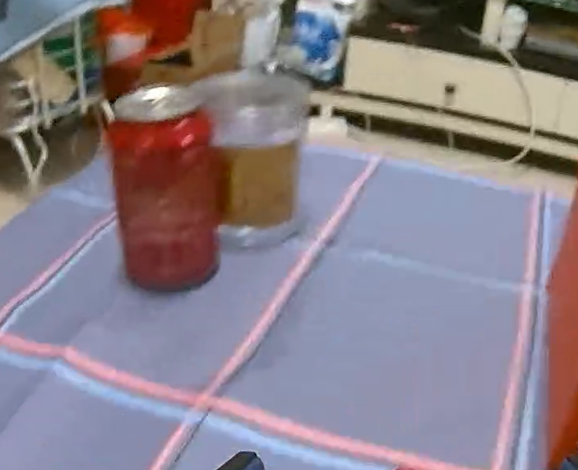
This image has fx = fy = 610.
depth from camera for pixel 52,364
Round it. Reply in plain English.
The range from the camera to pixel 52,364 is 13 inches.
depth from camera for pixel 335,299
Round it. Reply in plain English.
The range from the camera to pixel 335,299 is 15 inches.
depth from camera for pixel 52,57
Round it. Reply in plain English.
The range from the camera to pixel 52,57 is 49 inches.
depth from camera for pixel 304,235
Round it. Reply in plain English.
The range from the camera to pixel 304,235 is 18 inches.
